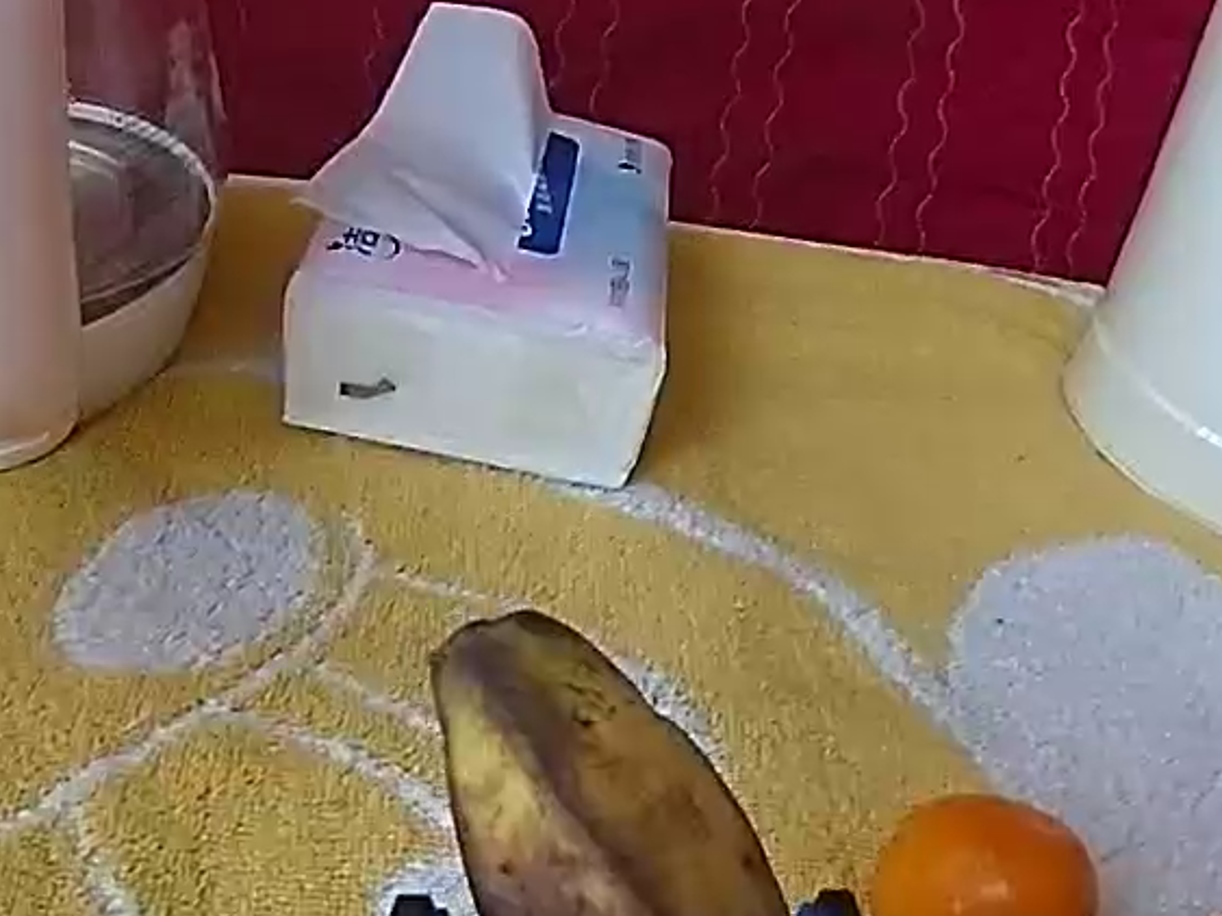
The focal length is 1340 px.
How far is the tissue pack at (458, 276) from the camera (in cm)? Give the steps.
Real size ≈ 8.7 cm
Edge pixels: (311, 247), (662, 318)
Apparent size = √((662 − 311)² + (318 − 247)²) = 358 px
Depth = focal length × real size ÷ apparent size = 1340 × 8.7 ÷ 358 = 32.6 cm
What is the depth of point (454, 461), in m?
0.336
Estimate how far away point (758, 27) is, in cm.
70.3
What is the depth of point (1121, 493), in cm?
39.6
